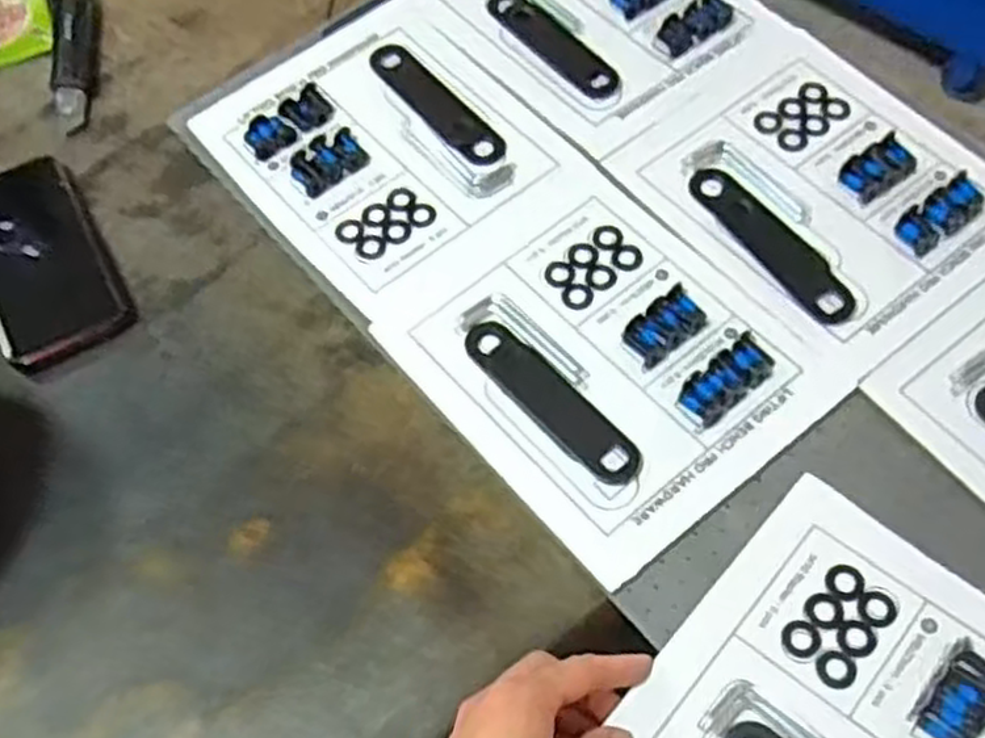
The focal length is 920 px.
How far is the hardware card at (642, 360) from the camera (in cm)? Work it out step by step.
Edge pixels: (527, 198), (766, 462)
Real size ≈ 21.1 cm
Size in pixels = √((766 − 527)² + (462 − 198)²) = 356 px
Distance = focal length × real size / size in pixels = 920 × 21.1 / 356 = 54.5 cm
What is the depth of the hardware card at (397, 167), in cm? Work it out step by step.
Edge pixels: (329, 35), (514, 225)
Real size ≈ 18.0 cm
Size in pixels = √((514 − 329)² + (225 − 35)²) = 265 px
Distance = focal length × real size / size in pixels = 920 × 18.0 / 265 = 62.5 cm
